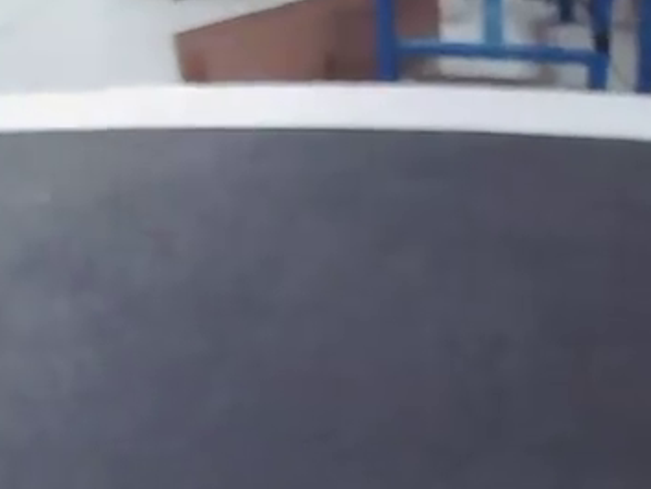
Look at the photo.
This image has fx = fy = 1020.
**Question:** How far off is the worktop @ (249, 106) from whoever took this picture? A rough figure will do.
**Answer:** Around 104 cm.

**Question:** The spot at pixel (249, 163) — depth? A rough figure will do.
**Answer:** Around 90 cm.

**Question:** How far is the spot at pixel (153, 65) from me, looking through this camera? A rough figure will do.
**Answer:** Around 365 cm.

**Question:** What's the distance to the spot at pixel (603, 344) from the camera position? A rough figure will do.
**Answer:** Around 62 cm.

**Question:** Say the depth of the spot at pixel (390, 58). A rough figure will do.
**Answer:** Around 308 cm.

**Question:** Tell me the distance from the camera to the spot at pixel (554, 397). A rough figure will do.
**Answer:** Around 57 cm.

